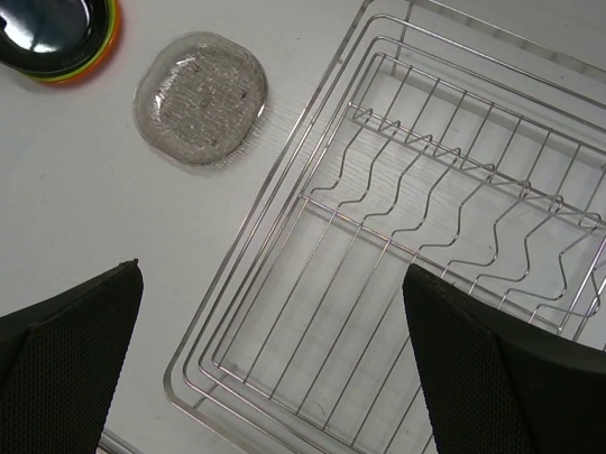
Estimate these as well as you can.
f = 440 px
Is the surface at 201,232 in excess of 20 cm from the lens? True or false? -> True.
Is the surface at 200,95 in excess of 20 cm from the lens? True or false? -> True.
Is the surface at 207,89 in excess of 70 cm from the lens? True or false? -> False.
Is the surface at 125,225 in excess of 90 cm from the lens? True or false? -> False.
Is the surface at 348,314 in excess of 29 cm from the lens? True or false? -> True.
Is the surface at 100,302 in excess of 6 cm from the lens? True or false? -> True.
